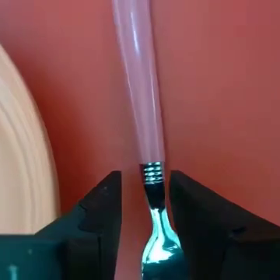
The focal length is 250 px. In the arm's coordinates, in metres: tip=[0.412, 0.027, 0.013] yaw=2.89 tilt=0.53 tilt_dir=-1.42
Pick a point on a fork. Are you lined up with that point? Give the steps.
Fork: pixel (140, 117)
Spot straight below the gripper: (149, 185)
Offset right in the image ≈ -0.003 m
Offset up in the image ≈ 0.033 m
Image right, in the arm's axes = (cos(yaw), sin(yaw)) = (cos(2.89), sin(2.89)) = (-0.969, 0.249)
Image up, in the arm's axes = (-sin(yaw), cos(yaw)) = (-0.249, -0.969)
Move = offset right * image right + offset up * image up = -0.003 * (-0.969, 0.249) + 0.033 * (-0.249, -0.969) = (-0.005, -0.033) m
Goal = tip + move = (0.412, 0.027) + (-0.005, -0.033) = (0.407, -0.006) m
Distance to move = sqrt((-0.005)^2 + (-0.033)^2) = 0.033 m
Lined up (within 0.02 m)? 0.033 >= 0.02, so no
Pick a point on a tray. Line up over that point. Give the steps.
Tray: pixel (262, 92)
Spot straight below the gripper: (149, 185)
Offset right in the image ≈ 0.052 m
Offset up in the image ≈ 0.042 m
Image right, in the arm's axes = (cos(yaw), sin(yaw)) = (cos(2.89), sin(2.89)) = (-0.969, 0.249)
Image up, in the arm's axes = (-sin(yaw), cos(yaw)) = (-0.249, -0.969)
Move = offset right * image right + offset up * image up = 0.052 * (-0.969, 0.249) + 0.042 * (-0.249, -0.969) = (-0.061, -0.028) m
Goal = tip + move = (0.412, 0.027) + (-0.061, -0.028) = (0.351, -0.001) m
Distance to move = sqrt((-0.061)^2 + (-0.028)^2) = 0.067 m
Already lined up (within 0.02 m)? 0.067 >= 0.02, so no
